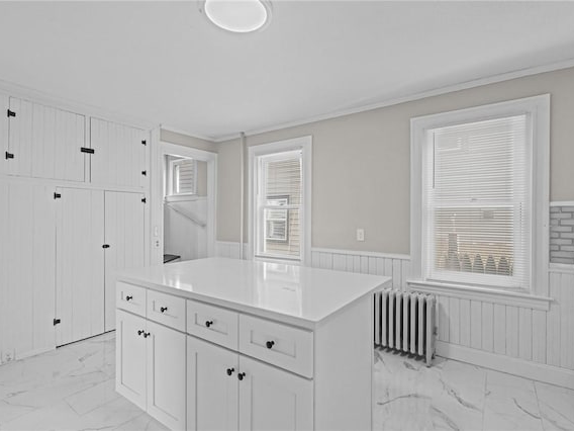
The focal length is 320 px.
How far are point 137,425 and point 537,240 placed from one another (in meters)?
3.11

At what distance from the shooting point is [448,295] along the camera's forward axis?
2832 mm

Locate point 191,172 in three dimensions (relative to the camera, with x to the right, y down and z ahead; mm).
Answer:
(-1651, -746, 5549)

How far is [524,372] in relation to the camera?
2473 millimetres

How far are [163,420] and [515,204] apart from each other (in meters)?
2.96

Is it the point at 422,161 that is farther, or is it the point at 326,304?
the point at 422,161

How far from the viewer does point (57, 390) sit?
241 cm

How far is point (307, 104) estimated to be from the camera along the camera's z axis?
11.0 feet

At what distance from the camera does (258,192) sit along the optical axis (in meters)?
4.41

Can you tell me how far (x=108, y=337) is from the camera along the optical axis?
135 inches

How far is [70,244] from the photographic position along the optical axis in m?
3.26

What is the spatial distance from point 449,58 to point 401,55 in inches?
14.5

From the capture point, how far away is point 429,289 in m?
2.90

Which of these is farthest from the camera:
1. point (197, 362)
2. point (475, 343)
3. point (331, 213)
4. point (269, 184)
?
point (269, 184)

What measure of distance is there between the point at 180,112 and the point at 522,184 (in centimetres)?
342

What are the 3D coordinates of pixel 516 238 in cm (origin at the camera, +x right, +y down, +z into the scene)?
(190, 19, 257)

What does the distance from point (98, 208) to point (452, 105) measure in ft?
12.1

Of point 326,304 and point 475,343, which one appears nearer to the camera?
point 326,304

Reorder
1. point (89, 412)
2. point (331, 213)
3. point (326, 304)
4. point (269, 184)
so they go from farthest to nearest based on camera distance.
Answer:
point (269, 184)
point (331, 213)
point (89, 412)
point (326, 304)

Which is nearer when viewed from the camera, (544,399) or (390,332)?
(544,399)

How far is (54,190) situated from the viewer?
10.3 feet

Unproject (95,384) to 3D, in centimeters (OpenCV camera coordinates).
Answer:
(-146, 129, 246)

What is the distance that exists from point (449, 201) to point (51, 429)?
3368mm
